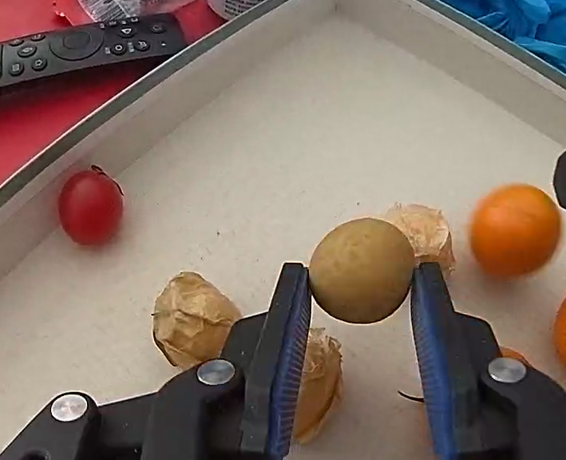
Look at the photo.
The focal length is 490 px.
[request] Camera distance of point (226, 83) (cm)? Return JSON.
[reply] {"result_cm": 20.4}
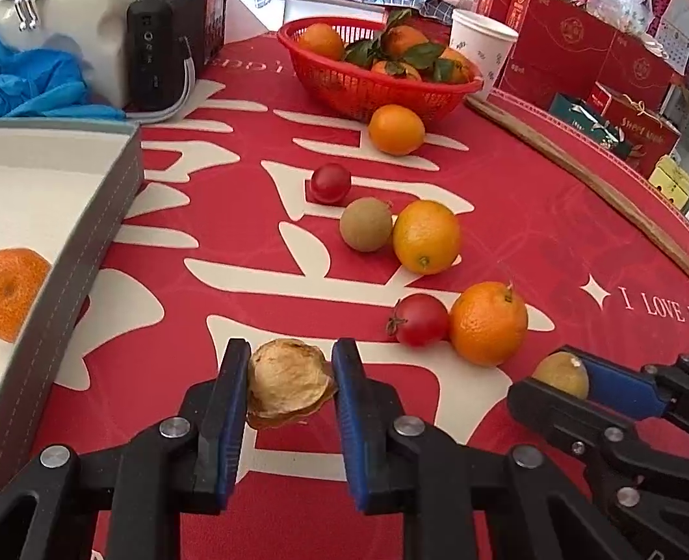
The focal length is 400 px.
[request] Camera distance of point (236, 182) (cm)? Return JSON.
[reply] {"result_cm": 21.1}
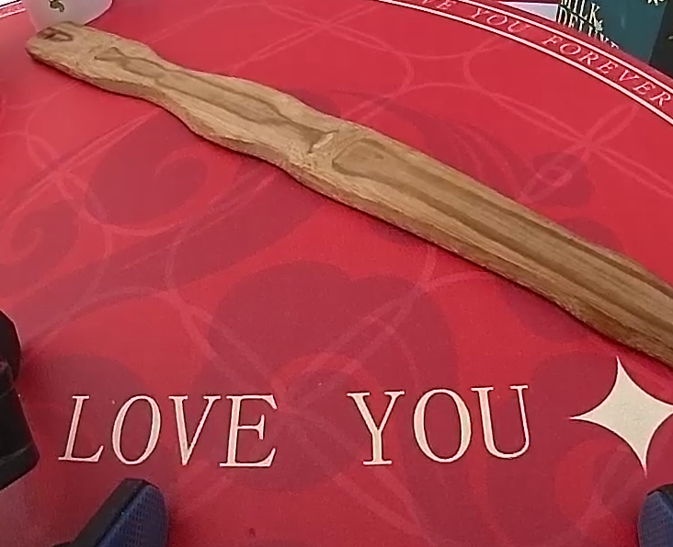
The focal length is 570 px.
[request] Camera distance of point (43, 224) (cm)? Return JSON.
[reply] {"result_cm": 17.6}
